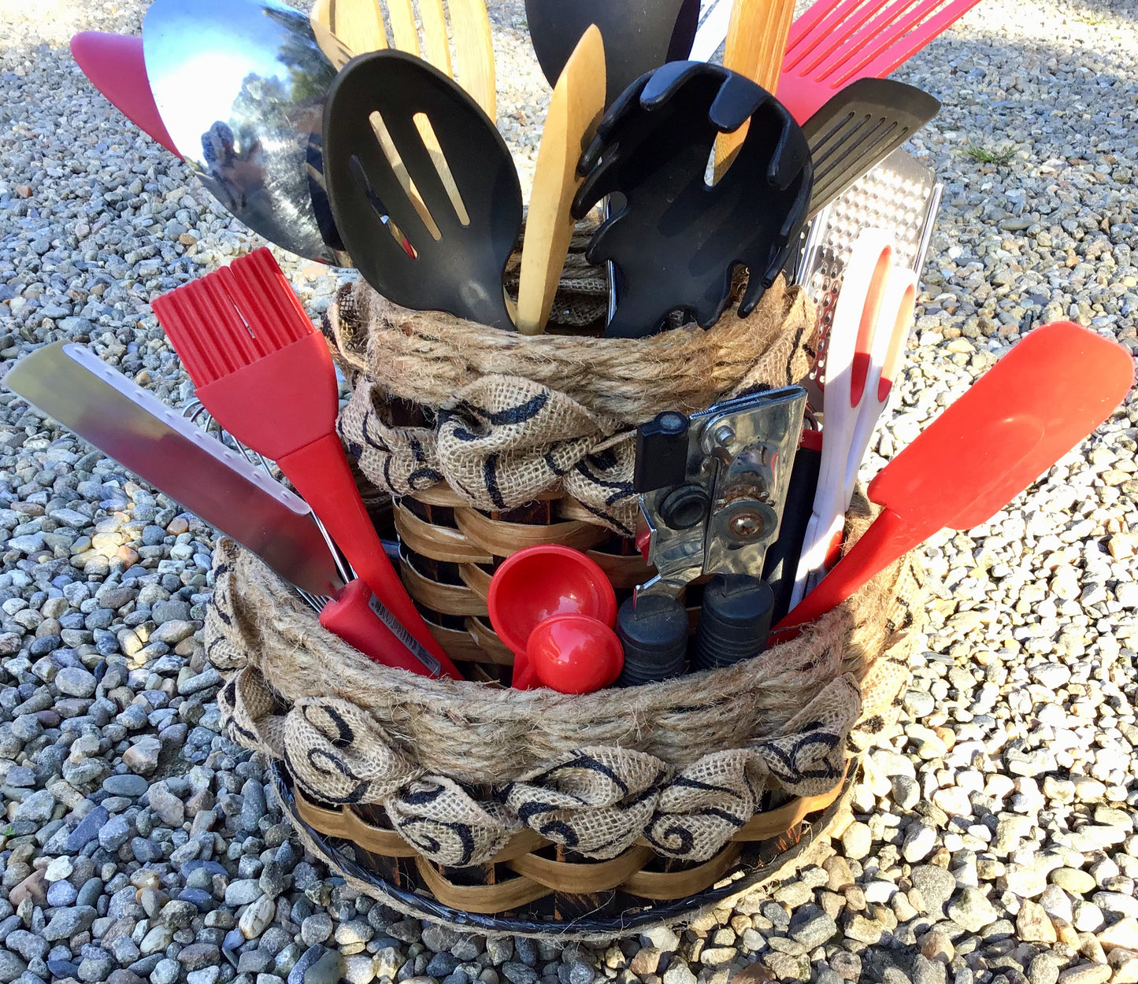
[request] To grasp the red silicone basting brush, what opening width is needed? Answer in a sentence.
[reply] The real-world width of the red silicone basting brush is close to 4.0 cm.
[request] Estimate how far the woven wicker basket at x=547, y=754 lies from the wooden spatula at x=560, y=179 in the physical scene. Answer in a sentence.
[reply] As the crow flies, the wooden spatula at x=560, y=179 to the woven wicker basket at x=547, y=754 is 19.9 cm.
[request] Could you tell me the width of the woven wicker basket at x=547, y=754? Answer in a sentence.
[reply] The physical width of the woven wicker basket at x=547, y=754 comes out to 25.0 cm.
